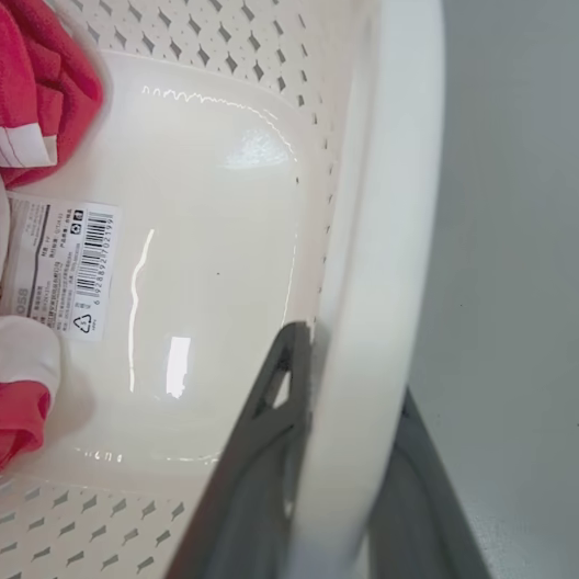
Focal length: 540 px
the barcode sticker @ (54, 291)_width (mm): 43
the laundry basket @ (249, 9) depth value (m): 0.164
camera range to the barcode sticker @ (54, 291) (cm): 21.4
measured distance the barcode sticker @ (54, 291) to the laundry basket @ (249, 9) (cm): 13.4
